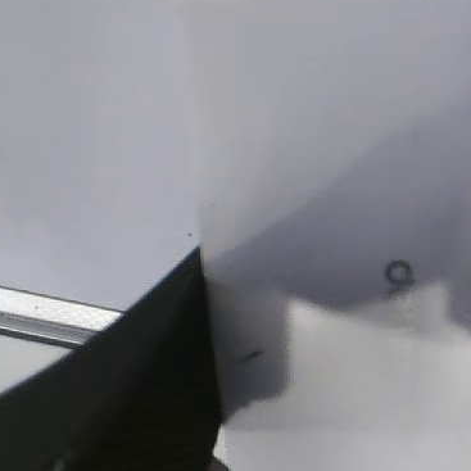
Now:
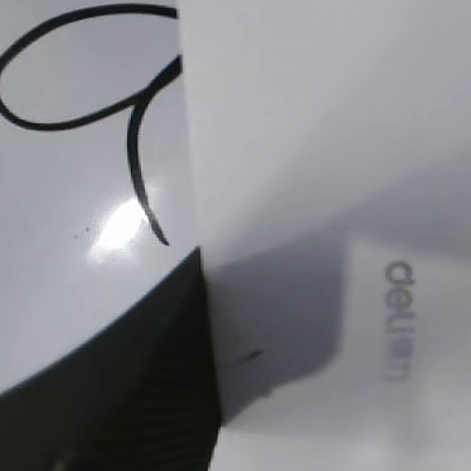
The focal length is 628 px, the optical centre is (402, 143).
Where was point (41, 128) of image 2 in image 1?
out of view
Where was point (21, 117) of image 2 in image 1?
out of view
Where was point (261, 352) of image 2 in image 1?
moved
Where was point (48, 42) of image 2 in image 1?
out of view
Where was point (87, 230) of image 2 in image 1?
out of view
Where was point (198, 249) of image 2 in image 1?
on the gripper
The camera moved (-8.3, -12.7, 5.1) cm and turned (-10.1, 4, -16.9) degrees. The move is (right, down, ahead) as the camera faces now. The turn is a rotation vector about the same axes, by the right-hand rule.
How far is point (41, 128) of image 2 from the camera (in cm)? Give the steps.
Match in image 1: out of view, so can't triangulate
Depth ~ 14.7 cm
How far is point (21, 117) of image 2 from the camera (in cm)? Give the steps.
Match in image 1: out of view, so can't triangulate
Depth ~ 14.9 cm
